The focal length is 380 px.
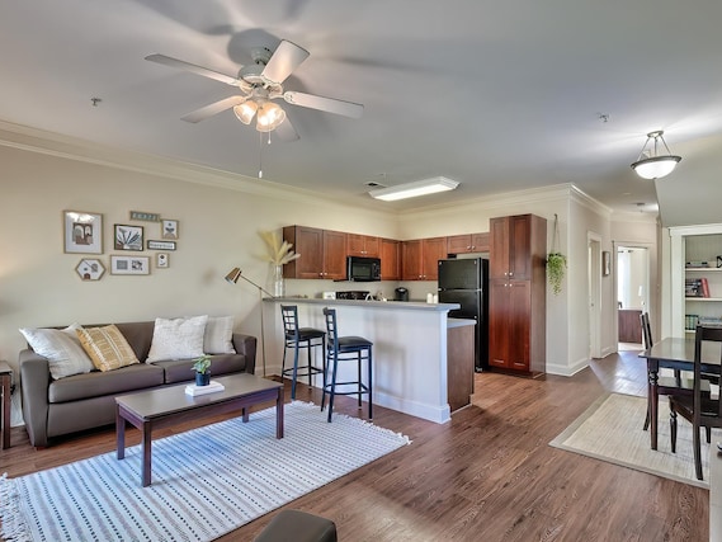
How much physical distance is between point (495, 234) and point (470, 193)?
777 mm

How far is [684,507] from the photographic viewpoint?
7.39ft

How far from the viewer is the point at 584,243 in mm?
6005

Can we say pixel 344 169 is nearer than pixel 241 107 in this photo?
No

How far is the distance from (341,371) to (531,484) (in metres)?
2.43

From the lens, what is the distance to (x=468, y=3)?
190 centimetres

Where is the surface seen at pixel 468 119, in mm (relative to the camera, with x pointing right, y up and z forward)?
(939, 1314, 3308)

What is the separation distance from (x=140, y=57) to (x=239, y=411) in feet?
10.3

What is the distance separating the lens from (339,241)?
6.22 meters

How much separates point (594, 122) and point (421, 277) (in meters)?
4.22

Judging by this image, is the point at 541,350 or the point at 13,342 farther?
the point at 541,350

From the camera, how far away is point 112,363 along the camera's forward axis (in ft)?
11.7

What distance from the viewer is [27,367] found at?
306cm

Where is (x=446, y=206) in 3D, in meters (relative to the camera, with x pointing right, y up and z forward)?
(1.53, 1.16, 6.82)

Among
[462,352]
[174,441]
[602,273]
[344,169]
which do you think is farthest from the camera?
[602,273]

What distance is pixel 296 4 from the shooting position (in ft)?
6.35

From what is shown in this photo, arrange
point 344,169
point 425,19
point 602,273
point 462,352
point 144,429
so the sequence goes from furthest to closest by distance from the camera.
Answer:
point 602,273 > point 344,169 > point 462,352 > point 144,429 > point 425,19

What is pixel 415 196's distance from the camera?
5.87 meters

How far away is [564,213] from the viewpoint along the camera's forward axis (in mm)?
5551

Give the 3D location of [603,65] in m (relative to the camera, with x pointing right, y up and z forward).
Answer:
(1.56, 1.32, 2.44)

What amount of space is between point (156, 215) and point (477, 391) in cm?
438

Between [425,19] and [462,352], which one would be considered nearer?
[425,19]

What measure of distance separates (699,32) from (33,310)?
552 cm
